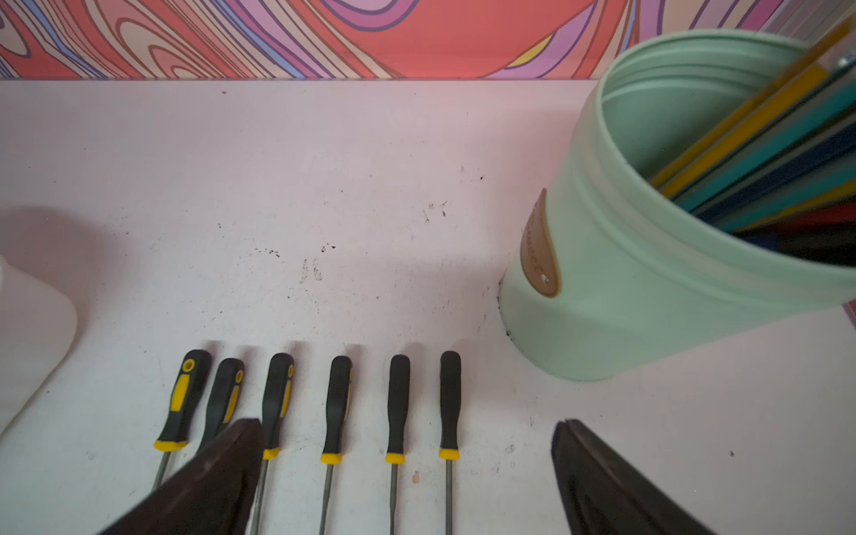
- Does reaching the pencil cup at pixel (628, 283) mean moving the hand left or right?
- right
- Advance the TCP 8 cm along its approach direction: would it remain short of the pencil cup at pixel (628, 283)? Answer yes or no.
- no
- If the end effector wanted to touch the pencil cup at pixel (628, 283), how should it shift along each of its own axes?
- 8.0 cm to the right, 3.2 cm up, 3.7 cm forward
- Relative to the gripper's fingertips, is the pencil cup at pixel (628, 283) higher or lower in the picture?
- higher
